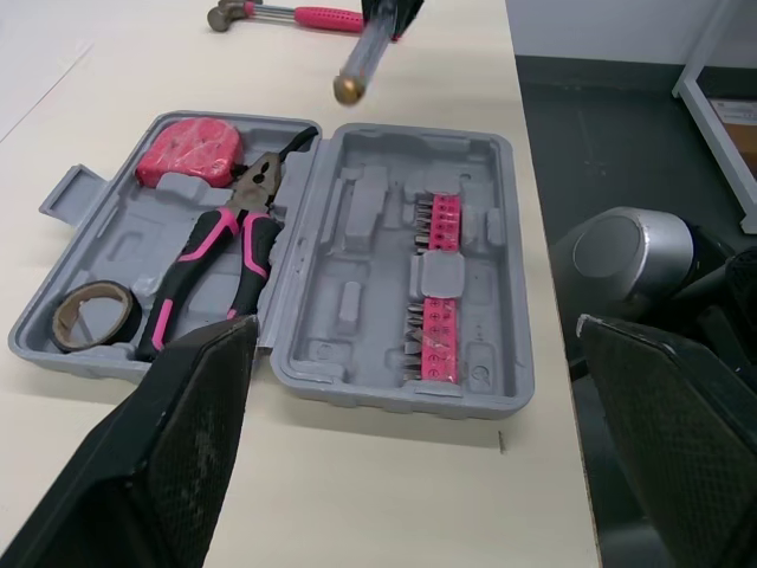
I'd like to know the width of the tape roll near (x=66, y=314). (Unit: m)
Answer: 0.043 metres or so.
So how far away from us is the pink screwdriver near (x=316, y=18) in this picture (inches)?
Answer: Maybe 17.3 inches.
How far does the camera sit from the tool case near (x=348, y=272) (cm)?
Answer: That's 25.5 centimetres.
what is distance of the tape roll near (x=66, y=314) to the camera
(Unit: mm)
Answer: It's about 234 millimetres away.
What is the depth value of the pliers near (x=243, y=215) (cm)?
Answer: That's 27.8 centimetres.
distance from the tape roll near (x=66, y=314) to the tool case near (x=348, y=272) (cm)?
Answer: Estimated: 14.6 centimetres.
